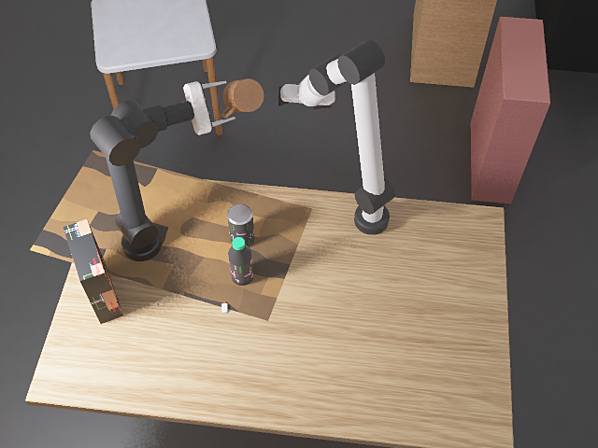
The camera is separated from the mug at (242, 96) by 6.0 feet.
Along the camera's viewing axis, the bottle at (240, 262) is 6.2 feet out.
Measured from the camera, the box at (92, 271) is 5.7 feet away.
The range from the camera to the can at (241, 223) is 6.4 feet.
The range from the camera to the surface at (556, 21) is 10.4 feet.
